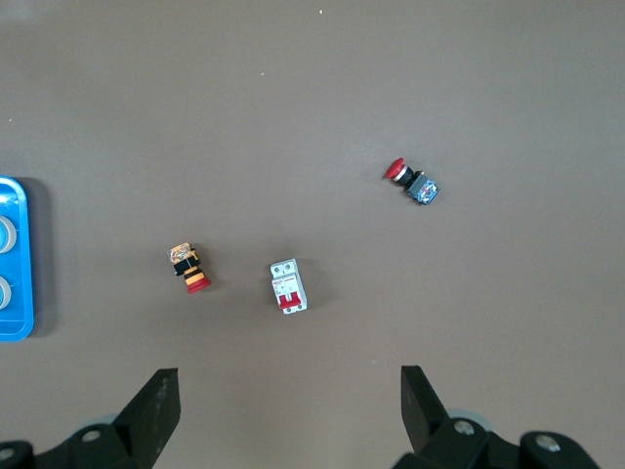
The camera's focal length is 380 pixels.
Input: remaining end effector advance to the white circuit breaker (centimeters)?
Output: 38.3 cm
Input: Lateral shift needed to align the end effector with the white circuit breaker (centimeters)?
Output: left: 2.5 cm
